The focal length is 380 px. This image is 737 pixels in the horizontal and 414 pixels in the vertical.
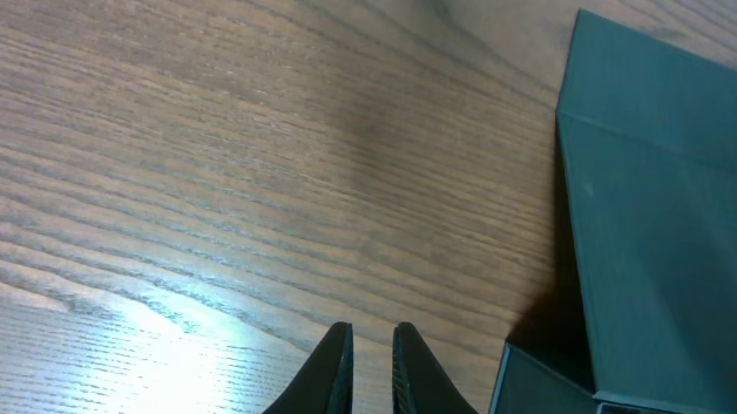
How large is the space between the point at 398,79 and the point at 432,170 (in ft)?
0.207

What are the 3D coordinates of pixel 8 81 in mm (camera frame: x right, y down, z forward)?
(-193, -67, 204)

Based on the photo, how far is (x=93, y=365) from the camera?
0.213m

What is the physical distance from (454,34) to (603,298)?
0.186 meters

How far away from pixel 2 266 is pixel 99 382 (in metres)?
0.081

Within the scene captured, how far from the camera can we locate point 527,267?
26.5 cm

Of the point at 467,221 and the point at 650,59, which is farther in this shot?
the point at 650,59

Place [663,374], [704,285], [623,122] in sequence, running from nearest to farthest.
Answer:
[663,374] < [704,285] < [623,122]

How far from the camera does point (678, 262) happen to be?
23.8 centimetres

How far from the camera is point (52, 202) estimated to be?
0.209 m

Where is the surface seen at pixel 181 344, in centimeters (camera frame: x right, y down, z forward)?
(-11.0, 8.0, 22.2)

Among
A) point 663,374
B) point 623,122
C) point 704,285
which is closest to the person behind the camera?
point 663,374

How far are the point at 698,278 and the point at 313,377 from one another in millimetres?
278

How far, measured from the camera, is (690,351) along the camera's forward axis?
21.1 cm

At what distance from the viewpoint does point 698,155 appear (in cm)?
28.9

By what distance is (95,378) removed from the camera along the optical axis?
214mm

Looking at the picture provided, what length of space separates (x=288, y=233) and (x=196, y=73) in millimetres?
108

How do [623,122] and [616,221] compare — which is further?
[623,122]

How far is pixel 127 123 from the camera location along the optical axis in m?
0.215

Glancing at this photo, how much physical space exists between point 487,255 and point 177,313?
198 millimetres

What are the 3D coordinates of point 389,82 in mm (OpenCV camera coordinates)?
(13, -80, 244)

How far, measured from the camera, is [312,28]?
235mm
